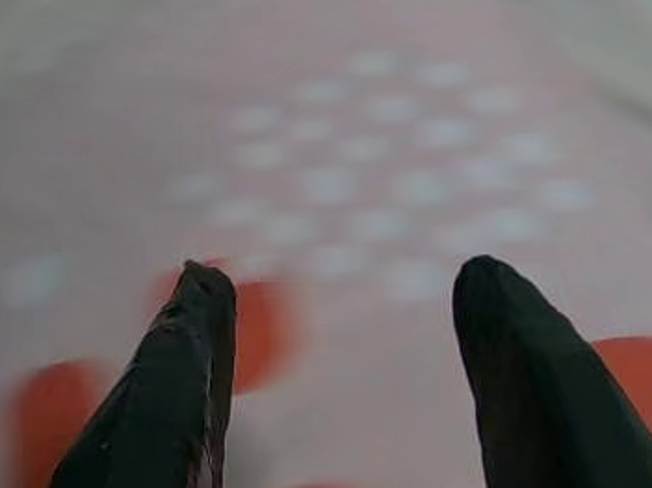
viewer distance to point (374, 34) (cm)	30
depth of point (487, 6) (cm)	32
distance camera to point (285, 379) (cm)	22
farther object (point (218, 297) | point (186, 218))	point (186, 218)
